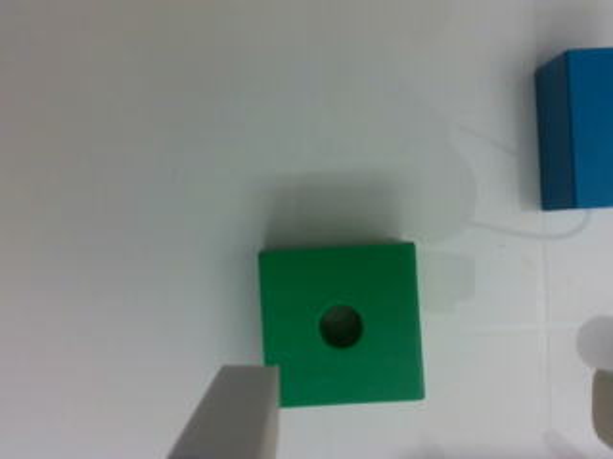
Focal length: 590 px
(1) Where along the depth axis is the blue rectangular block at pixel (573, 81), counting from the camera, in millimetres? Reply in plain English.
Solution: From the viewpoint of this photo, the blue rectangular block at pixel (573, 81) is 221mm away.
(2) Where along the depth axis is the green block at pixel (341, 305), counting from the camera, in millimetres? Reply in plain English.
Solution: From the viewpoint of this photo, the green block at pixel (341, 305) is 236mm away.
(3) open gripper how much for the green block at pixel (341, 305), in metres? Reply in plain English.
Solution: The estimated width of the green block at pixel (341, 305) is 0.058m.
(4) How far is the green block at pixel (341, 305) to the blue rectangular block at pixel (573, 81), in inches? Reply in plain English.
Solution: The green block at pixel (341, 305) and the blue rectangular block at pixel (573, 81) sit about 4.8in from each other.
